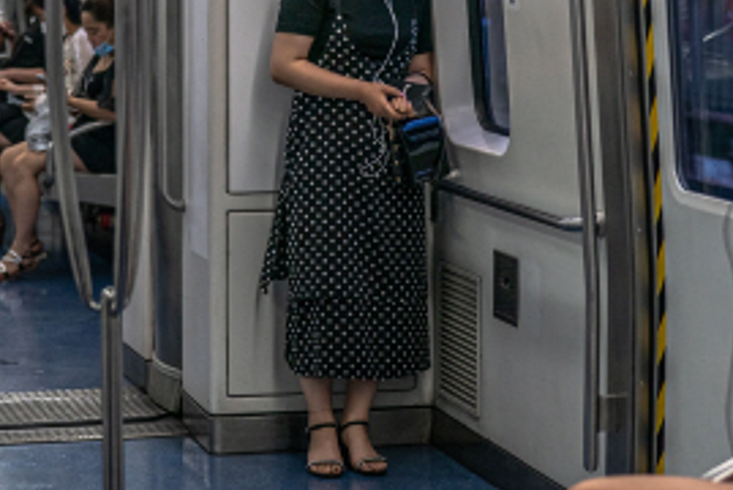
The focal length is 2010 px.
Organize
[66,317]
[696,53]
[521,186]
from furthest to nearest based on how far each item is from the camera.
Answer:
[66,317] > [521,186] > [696,53]

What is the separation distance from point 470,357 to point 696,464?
138cm

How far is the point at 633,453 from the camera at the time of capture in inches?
202

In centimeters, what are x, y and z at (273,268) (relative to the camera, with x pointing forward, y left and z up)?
(624, 29, -7)

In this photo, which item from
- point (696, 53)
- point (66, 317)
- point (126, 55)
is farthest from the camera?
point (66, 317)

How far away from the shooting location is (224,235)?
250 inches

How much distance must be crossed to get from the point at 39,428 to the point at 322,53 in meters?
1.71

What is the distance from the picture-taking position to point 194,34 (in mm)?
6498

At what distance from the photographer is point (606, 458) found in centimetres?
518

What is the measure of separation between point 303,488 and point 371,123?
1114 millimetres

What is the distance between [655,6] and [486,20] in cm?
122

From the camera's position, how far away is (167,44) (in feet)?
22.4

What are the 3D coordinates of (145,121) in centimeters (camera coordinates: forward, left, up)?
(396, 44, 24)

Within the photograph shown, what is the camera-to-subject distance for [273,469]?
6.26 m

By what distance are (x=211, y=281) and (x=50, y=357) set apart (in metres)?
1.82

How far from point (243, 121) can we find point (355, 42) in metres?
0.51

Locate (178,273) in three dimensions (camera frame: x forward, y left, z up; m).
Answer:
(6.91, 0.65, -0.10)

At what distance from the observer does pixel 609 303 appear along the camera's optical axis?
513 cm

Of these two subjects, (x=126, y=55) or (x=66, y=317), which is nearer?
(x=126, y=55)

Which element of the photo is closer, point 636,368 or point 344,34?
point 636,368

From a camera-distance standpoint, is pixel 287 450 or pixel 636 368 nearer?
pixel 636 368

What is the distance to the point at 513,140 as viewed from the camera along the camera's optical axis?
5.84 metres

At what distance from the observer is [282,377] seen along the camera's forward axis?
6.46 metres
